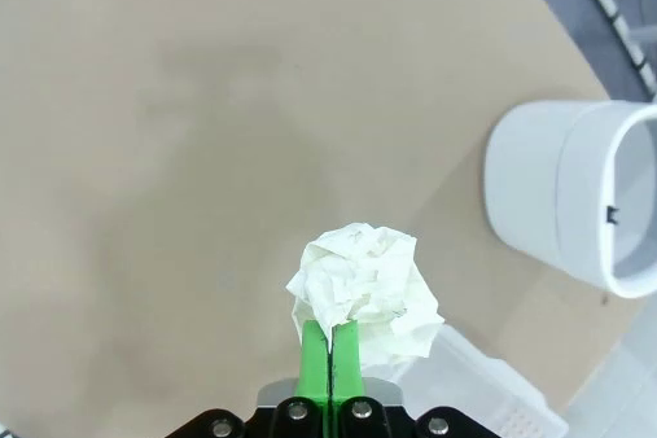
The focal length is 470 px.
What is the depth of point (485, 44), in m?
0.35
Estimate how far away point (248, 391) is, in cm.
36.3
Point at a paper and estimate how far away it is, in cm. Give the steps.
Pixel: (359, 274)
Opposite edges: (338, 230), (382, 362)
Apparent size = sqrt((382 - 338)**2 + (362 - 230)**2) = 139 px
Actual size ~ 4.4 cm
Depth = focal length * actual size / apparent size = 470 * 4.4 / 139 = 14.9 cm
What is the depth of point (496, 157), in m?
0.35
